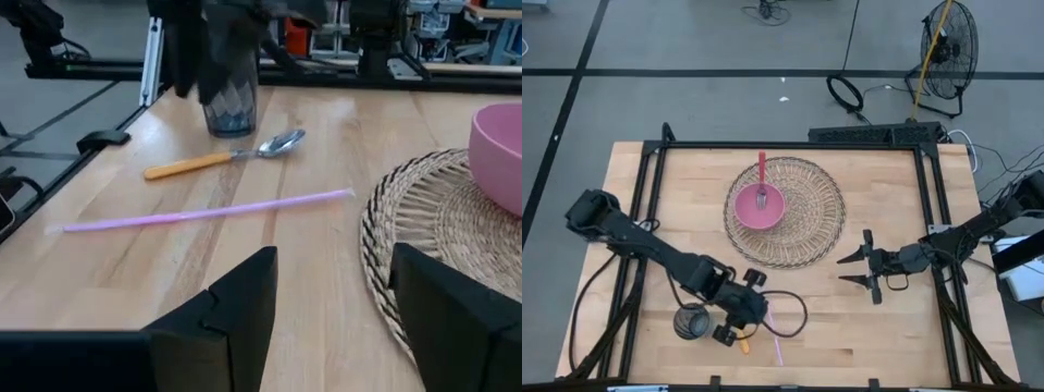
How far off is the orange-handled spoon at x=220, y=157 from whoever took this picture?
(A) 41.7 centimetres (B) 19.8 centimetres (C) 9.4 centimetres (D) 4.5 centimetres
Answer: A
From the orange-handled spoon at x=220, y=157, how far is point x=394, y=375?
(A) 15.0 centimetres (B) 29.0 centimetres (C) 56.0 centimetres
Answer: B
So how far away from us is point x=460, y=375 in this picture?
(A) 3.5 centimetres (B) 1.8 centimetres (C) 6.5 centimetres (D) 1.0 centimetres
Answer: C
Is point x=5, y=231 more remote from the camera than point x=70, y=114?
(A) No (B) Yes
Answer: A
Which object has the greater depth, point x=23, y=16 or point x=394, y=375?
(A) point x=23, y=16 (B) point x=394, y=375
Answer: A
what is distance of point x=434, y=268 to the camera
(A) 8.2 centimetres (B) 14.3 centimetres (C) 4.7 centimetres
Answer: A
